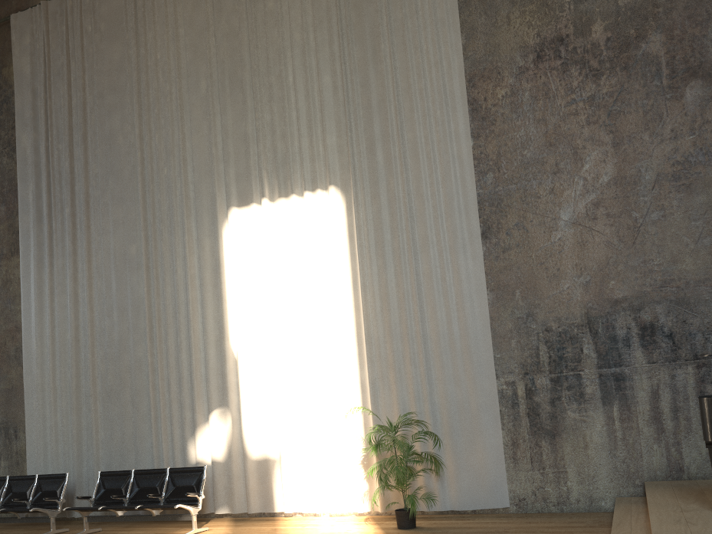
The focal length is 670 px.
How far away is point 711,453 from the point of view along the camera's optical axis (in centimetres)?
525

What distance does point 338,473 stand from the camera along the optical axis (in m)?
8.62

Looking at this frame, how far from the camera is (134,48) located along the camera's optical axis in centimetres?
1102

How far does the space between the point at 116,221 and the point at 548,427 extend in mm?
7157

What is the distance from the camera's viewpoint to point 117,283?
10.5 metres

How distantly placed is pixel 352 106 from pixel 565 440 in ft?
16.9

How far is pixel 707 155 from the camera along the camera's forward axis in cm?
780

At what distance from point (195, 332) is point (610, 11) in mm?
6792

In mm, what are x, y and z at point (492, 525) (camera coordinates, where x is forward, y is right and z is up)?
(7227, 1525, -2865)

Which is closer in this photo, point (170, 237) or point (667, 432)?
point (667, 432)

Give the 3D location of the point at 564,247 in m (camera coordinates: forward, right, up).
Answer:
(8.21, 2.50, 0.22)

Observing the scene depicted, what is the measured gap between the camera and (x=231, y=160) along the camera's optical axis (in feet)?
32.9

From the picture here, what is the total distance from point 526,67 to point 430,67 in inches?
47.1

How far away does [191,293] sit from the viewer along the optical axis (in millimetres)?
9922

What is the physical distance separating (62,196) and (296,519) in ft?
21.6

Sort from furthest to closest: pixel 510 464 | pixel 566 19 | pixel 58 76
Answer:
pixel 58 76 > pixel 566 19 > pixel 510 464

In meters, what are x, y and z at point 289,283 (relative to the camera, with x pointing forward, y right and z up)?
(9.36, -0.92, -0.24)

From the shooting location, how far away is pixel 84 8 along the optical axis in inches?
456

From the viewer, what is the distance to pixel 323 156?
952cm

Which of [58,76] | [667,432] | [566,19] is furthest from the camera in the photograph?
[58,76]

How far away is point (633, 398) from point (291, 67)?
6.35 meters

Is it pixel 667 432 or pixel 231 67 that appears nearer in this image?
pixel 667 432

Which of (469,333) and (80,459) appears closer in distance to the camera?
(469,333)
